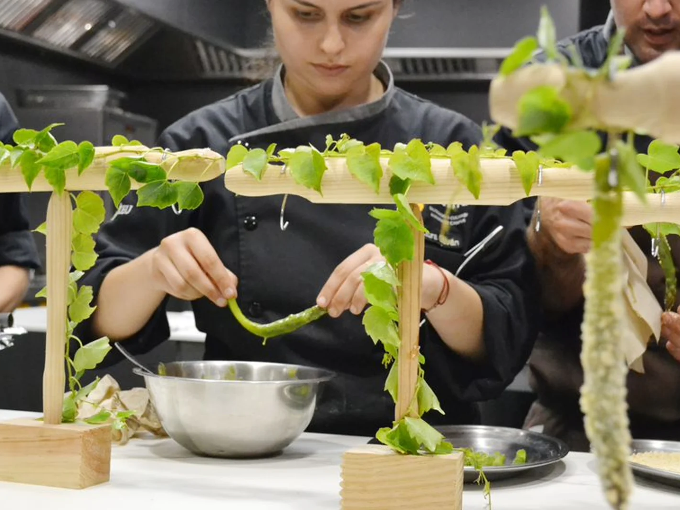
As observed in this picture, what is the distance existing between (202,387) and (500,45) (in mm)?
3711

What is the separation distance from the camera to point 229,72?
5158 mm

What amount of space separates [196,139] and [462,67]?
315 cm

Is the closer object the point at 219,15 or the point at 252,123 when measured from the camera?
the point at 252,123

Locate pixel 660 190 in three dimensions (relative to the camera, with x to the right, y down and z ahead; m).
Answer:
(0.40, -0.08, 1.09)

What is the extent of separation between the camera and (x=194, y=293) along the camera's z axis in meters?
1.49

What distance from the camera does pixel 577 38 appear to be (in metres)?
2.13

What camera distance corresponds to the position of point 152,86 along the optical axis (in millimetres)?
5418

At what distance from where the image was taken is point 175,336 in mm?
2959

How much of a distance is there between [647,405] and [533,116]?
1560 millimetres

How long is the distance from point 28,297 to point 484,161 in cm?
329

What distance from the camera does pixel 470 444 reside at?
1378mm

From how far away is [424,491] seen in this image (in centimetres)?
105

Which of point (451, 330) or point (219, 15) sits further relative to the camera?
point (219, 15)

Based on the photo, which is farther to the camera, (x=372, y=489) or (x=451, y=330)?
(x=451, y=330)

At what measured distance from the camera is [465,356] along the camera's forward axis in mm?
1696

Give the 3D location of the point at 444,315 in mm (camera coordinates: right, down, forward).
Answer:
(183, 105, 1544)

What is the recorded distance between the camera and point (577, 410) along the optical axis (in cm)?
197

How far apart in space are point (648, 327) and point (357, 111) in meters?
0.72

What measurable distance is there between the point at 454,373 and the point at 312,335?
0.94ft

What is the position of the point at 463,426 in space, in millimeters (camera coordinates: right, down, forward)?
(199, 276, 1424)

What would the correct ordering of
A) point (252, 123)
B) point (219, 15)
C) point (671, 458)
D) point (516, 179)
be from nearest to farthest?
point (516, 179), point (671, 458), point (252, 123), point (219, 15)

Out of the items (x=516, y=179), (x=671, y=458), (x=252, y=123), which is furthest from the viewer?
(x=252, y=123)
